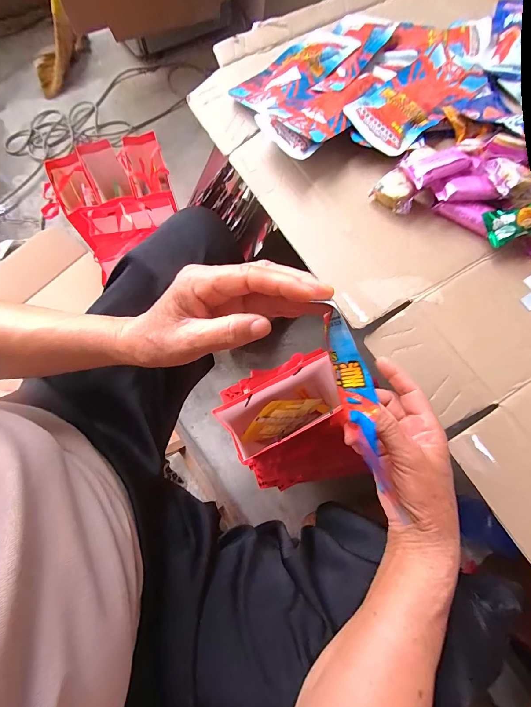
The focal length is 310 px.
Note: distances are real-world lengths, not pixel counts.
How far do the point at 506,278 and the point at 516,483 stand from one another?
0.233 meters

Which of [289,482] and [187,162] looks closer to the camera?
[289,482]

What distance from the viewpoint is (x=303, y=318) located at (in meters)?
0.834

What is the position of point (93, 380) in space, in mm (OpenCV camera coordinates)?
(-209, 32, 373)

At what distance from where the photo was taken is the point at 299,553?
1.041ft

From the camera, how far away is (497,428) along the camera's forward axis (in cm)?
32.2

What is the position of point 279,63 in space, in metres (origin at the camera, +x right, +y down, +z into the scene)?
(0.021, -0.453, 0.477)

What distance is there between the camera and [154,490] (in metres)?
0.369

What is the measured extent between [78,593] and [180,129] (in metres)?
1.289

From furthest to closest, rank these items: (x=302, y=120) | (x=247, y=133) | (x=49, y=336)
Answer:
1. (x=247, y=133)
2. (x=302, y=120)
3. (x=49, y=336)

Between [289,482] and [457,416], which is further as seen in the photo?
[289,482]

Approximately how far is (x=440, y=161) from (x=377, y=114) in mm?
123

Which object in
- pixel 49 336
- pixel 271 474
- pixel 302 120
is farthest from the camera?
pixel 271 474

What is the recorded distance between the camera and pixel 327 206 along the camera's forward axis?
0.411m

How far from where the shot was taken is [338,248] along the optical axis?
395mm

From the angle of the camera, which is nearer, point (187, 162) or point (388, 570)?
point (388, 570)

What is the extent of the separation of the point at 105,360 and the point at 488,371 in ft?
1.277

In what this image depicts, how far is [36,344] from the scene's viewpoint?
25.4 cm

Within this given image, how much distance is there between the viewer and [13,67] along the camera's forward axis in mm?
1146

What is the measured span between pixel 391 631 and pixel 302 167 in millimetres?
495

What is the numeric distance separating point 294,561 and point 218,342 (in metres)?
0.248

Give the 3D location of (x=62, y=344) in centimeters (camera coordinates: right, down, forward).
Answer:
(-16.6, -0.8, 25.1)

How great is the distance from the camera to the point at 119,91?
1123 millimetres
